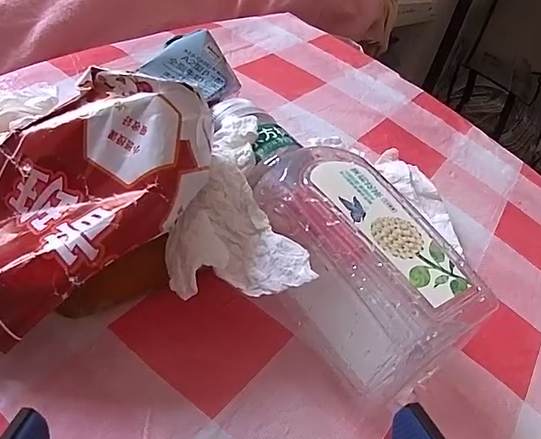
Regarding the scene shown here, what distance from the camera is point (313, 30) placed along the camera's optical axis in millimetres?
460

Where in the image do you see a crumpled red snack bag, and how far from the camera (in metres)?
(64, 217), 0.170 metres

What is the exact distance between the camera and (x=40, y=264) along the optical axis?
147 millimetres

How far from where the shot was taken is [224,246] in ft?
0.595

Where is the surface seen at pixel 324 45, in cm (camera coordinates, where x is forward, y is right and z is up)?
(43.8, 5.4, 16.9)

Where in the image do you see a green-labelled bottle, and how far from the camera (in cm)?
(269, 140), 21.7 cm

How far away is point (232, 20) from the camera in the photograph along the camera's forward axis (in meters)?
0.434

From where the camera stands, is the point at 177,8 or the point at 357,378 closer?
the point at 357,378

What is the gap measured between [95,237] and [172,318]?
0.053 meters

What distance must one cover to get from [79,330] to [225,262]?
0.209 ft

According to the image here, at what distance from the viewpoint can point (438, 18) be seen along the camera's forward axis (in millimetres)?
1048

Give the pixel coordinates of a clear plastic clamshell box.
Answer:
(374, 271)

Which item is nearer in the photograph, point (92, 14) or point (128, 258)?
point (128, 258)

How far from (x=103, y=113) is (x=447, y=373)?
18.7cm

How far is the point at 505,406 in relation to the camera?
19.8cm

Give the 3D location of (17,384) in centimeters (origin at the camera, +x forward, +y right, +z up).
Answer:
(14.8, -9.2, -5.9)

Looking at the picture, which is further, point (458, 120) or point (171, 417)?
point (458, 120)

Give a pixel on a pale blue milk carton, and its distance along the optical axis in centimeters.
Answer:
[192,59], 25.4 centimeters

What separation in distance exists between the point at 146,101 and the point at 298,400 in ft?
0.424

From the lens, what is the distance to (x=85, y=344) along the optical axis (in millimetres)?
169

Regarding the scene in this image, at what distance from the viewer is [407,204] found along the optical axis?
194 mm
